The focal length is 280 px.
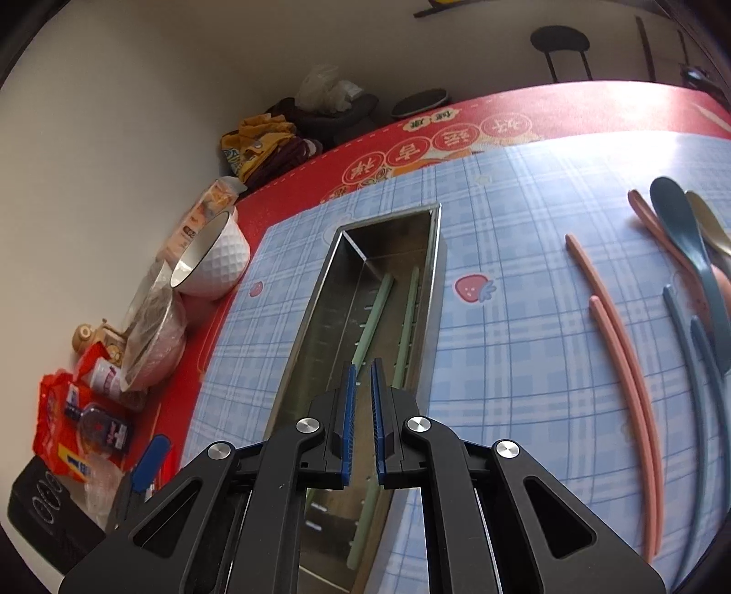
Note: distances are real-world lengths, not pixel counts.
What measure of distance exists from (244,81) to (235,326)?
1209mm

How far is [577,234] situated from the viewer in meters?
0.161

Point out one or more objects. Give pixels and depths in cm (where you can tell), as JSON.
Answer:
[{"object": "steel tray", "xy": [319, 320], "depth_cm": 20.8}, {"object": "pink chopsticks", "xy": [626, 365]}]

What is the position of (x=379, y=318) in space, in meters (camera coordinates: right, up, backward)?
(0.015, -0.012, -0.218)

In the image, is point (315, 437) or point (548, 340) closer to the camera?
point (315, 437)

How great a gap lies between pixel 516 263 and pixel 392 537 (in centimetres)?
19.4

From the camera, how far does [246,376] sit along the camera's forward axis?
26.7 cm

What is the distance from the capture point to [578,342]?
0.424 ft

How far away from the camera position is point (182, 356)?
37.9 centimetres

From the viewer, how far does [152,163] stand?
1.919 ft

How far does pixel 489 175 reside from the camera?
241 millimetres

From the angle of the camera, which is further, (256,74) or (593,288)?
(256,74)

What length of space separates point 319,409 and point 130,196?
0.825m

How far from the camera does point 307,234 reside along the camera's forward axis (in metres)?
0.355

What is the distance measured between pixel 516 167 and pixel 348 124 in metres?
0.780

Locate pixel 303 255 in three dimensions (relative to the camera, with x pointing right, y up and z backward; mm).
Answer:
(-69, 58, -332)

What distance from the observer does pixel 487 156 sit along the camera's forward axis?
0.260 meters

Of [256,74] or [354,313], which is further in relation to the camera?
[256,74]
